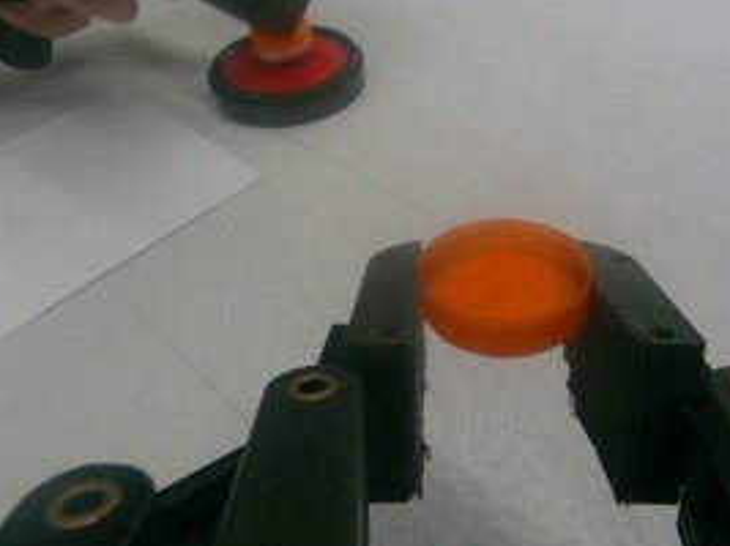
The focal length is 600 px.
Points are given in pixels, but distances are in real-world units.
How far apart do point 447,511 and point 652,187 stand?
0.139m

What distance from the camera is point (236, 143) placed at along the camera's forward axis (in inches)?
9.92

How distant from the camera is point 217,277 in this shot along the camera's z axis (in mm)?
201

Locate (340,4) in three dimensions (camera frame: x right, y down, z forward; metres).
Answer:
(-0.013, -0.151, 0.334)

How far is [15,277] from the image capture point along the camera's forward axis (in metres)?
0.213

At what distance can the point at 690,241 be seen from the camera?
0.185 metres

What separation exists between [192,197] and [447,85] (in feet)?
0.395

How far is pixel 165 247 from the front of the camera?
0.702 feet

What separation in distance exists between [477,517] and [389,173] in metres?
0.132

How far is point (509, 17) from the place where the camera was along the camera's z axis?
0.997 ft

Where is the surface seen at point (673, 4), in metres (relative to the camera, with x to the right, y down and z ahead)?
(0.167, -0.147, 0.299)

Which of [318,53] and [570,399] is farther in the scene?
[318,53]

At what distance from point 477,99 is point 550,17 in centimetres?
8.8

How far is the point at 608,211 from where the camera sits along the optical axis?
7.83 inches

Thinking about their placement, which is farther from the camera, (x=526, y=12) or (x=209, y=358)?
(x=526, y=12)

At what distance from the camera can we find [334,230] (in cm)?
20.9

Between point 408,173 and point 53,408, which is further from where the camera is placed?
point 408,173
